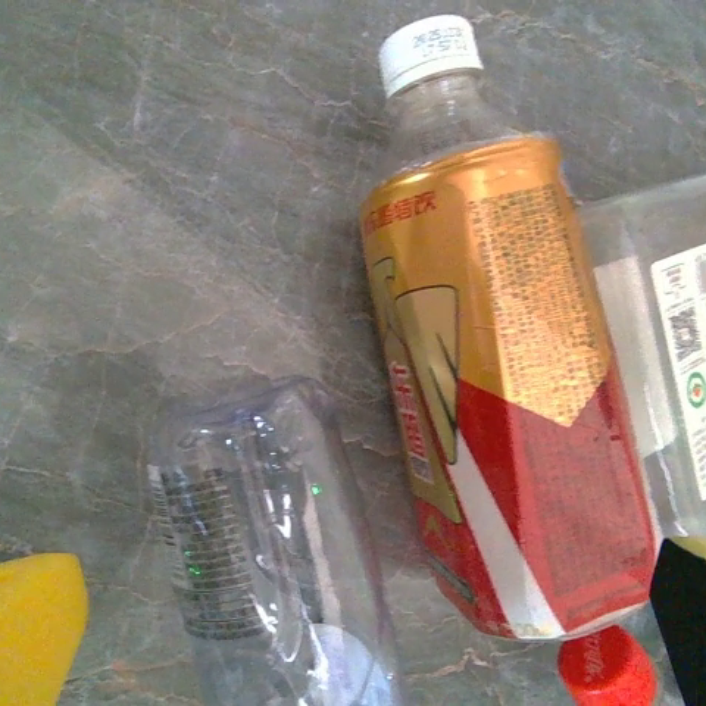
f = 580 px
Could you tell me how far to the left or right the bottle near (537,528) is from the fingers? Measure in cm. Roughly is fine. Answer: 5 cm right.
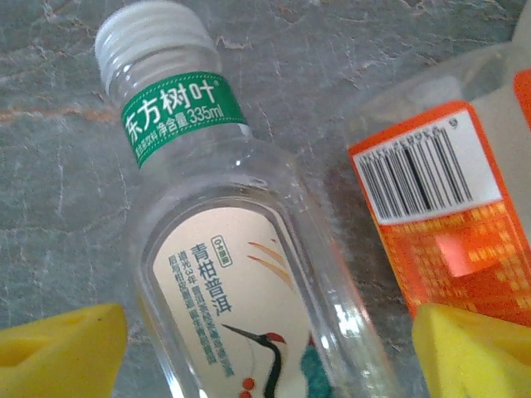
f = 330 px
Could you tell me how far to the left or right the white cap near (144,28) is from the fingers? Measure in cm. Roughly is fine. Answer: 4 cm left.
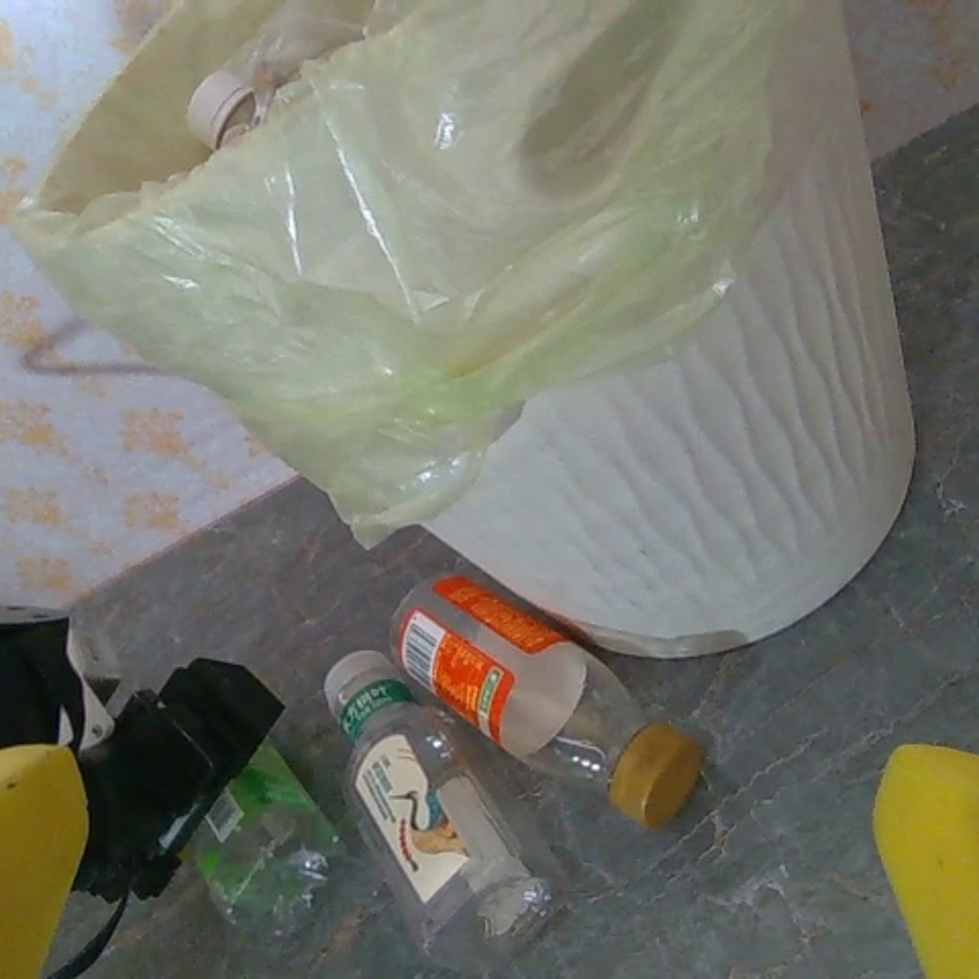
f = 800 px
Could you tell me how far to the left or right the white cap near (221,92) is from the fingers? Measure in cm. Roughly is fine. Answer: 11 cm left.
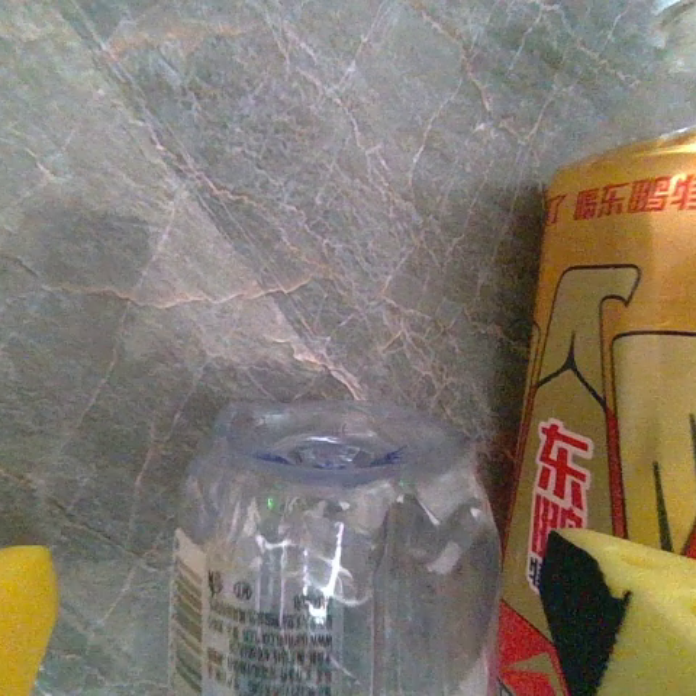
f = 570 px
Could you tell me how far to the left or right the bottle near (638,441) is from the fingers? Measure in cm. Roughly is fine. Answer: 6 cm right.
